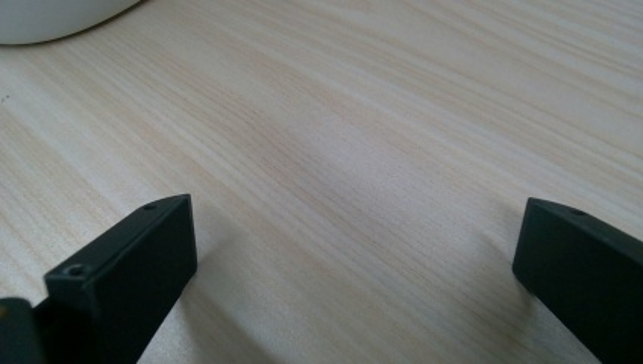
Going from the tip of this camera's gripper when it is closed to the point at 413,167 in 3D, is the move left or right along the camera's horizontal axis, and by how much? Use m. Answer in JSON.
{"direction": "right", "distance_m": 0.023}

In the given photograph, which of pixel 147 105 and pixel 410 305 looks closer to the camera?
pixel 410 305

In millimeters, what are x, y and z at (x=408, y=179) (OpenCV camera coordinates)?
(30, -1, 111)

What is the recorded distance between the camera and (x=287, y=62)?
135 mm

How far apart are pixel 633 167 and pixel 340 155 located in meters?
0.102

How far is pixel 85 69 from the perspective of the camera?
133mm

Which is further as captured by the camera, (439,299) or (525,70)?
(525,70)

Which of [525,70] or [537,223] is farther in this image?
[525,70]

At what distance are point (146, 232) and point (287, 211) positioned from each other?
48 mm

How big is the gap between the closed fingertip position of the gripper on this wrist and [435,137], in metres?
0.040

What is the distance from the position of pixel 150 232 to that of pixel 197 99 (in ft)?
0.248

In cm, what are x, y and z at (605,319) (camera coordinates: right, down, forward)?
(5.4, 2.6, 6.2)

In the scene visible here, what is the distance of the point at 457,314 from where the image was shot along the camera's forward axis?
0.093 m

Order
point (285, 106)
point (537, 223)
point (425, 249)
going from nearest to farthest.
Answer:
point (537, 223) < point (425, 249) < point (285, 106)

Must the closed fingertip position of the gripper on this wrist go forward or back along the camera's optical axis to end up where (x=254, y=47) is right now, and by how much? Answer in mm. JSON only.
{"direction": "forward", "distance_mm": 26}

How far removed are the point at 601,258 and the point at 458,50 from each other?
10.3 centimetres

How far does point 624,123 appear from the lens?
12.2cm

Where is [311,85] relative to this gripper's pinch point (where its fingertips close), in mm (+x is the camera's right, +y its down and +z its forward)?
(-12, -44, 17)

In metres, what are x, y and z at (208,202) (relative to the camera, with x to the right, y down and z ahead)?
(-0.037, 0.007, 0.107)

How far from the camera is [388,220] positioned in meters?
0.105

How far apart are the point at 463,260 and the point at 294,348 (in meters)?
0.056

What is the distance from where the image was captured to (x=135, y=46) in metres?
0.139

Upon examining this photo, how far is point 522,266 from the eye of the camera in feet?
0.300

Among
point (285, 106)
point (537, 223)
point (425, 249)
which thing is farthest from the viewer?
point (285, 106)

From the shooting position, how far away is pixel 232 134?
0.119 meters

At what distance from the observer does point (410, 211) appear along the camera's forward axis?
10.6 cm
